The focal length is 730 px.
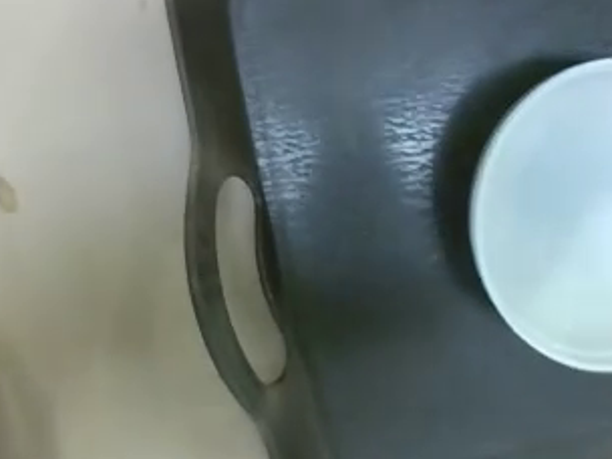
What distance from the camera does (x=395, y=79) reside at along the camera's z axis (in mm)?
286

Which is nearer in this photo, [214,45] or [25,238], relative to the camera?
[214,45]

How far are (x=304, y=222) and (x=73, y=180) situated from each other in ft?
0.32

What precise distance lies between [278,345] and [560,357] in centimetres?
11.7

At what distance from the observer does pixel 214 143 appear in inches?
10.74

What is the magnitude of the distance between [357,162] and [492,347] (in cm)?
9.9

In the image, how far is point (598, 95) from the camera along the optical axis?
0.854 feet

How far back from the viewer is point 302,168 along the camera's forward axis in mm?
292

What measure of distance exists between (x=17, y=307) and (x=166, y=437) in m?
0.09

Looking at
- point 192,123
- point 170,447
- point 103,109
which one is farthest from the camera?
point 170,447

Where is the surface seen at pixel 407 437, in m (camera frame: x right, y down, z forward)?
(0.044, 0.093, 0.313)

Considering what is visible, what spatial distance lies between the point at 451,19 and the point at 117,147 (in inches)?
5.72

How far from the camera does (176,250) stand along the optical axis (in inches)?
11.86

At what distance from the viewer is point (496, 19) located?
0.28 meters

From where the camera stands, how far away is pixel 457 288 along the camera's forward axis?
0.30 meters

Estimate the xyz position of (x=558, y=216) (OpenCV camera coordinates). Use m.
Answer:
(0.103, -0.006, 0.286)

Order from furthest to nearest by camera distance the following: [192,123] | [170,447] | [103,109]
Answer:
[170,447] → [103,109] → [192,123]

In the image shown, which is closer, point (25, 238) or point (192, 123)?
point (192, 123)

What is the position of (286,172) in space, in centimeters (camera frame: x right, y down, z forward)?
(-0.8, -2.3, 29.3)

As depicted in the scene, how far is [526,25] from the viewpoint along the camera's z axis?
11.09 inches

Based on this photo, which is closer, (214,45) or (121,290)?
(214,45)

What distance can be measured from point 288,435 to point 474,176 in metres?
0.13

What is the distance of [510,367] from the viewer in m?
0.31
